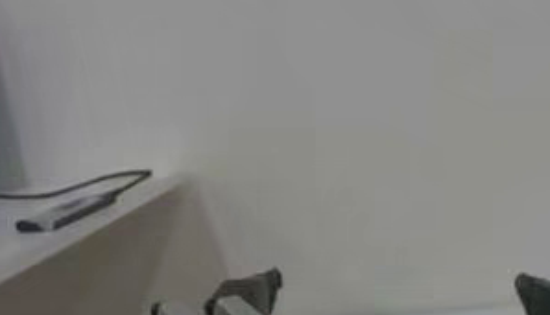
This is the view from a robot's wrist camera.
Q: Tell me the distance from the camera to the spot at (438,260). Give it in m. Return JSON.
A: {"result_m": 0.686}
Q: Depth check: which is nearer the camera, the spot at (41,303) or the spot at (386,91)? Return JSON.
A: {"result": "spot at (386,91)"}
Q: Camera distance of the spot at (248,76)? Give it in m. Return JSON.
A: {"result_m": 0.715}
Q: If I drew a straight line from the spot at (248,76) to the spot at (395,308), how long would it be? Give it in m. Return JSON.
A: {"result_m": 0.322}
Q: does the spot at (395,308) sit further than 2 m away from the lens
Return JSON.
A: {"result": false}
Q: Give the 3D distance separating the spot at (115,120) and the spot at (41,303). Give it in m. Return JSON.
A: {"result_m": 0.271}
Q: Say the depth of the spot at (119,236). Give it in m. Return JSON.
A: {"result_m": 0.802}
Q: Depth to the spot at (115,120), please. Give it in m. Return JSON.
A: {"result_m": 0.772}
